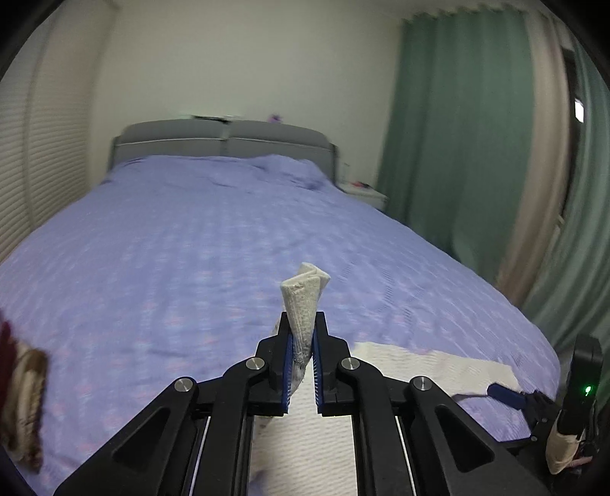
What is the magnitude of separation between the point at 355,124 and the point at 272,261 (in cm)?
199.9

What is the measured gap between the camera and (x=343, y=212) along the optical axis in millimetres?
998

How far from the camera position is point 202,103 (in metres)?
1.505

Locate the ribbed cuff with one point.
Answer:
(305, 293)

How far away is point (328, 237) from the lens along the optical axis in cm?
71.6

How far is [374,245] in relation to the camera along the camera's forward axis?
2.412ft

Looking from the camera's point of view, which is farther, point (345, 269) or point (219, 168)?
point (219, 168)

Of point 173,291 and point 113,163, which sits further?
point 113,163

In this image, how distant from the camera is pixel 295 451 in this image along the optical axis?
0.201 metres

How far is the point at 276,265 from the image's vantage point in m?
0.529

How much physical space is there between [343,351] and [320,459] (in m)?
0.224

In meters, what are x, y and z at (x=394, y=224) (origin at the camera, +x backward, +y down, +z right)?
(-1.001, -0.157, 0.415)

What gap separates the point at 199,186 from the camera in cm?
104.1

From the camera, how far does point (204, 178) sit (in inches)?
45.07

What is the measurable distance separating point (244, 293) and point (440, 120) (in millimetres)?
1905

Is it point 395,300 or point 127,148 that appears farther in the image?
point 127,148

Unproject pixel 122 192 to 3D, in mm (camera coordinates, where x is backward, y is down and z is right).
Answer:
(-843, -318, -868)

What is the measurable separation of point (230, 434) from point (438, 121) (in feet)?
6.766
